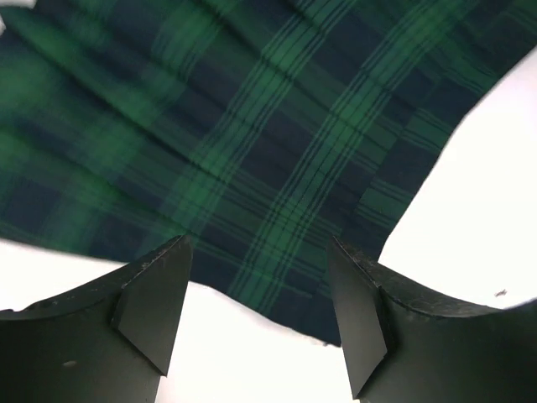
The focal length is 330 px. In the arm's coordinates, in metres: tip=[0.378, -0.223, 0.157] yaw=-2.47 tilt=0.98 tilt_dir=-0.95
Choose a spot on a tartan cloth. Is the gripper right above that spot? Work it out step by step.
Tartan cloth: at (262, 128)
Spot straight below the gripper: (251, 236)
Offset right in the picture ≈ 0.009 m
Offset up in the picture ≈ 0.094 m
Picture right, in the arm's axes = (cos(yaw), sin(yaw)) = (cos(-2.47), sin(-2.47)) = (-0.783, -0.622)
Picture up, in the arm's axes = (-sin(yaw), cos(yaw)) = (0.622, -0.783)
Move = offset right × picture right + offset up × picture up = 0.009 × (-0.783, -0.622) + 0.094 × (0.622, -0.783) = (0.051, -0.079) m
Target = tip + move = (0.378, -0.223) + (0.051, -0.079) = (0.429, -0.302) m
Distance to move = √(0.051² + (-0.079)²) = 0.094 m
Lined up (within 0.02 m)? 0.094 ≥ 0.02, so no
